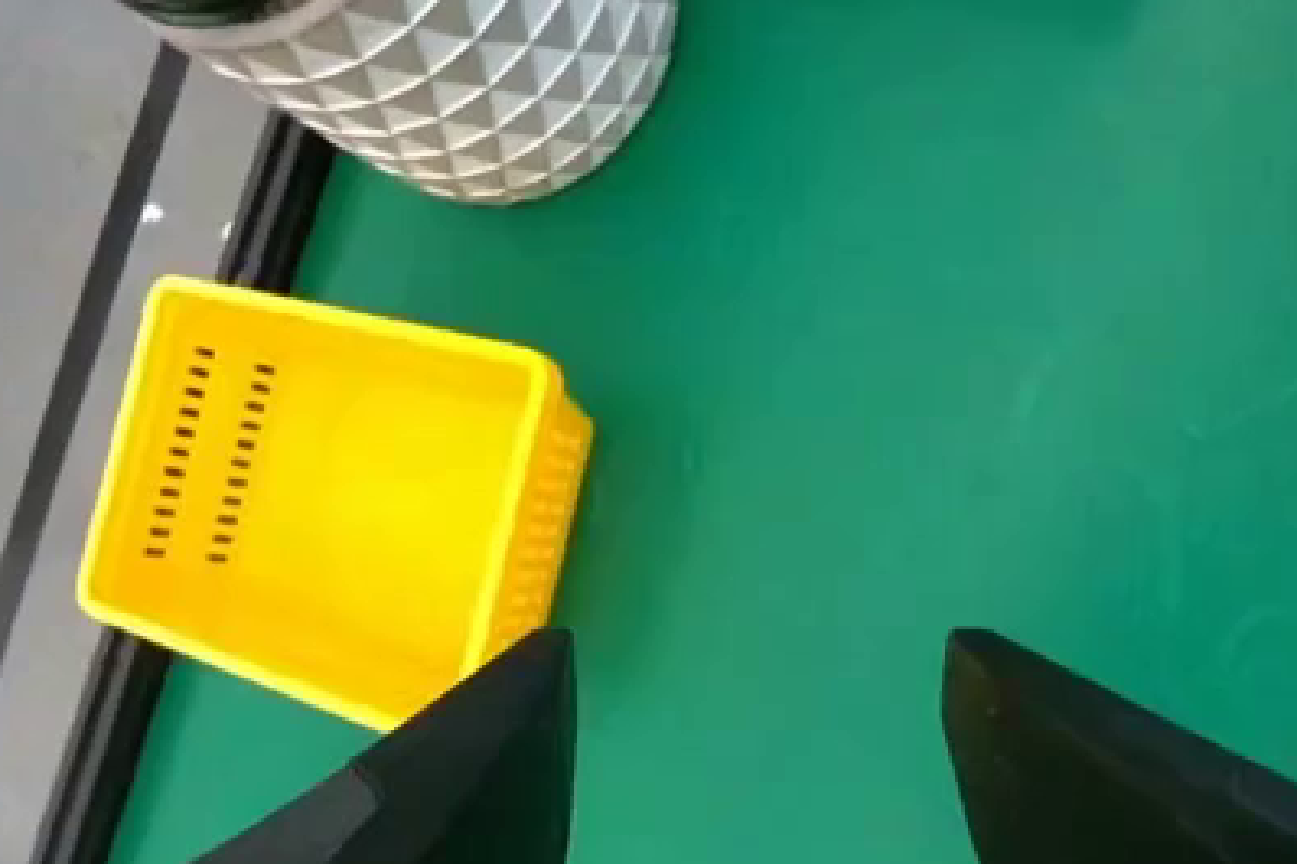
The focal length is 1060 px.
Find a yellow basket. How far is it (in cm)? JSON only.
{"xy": [334, 513], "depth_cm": 37.7}
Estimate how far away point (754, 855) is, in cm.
32.1
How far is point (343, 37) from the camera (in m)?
0.26
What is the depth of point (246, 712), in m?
0.40
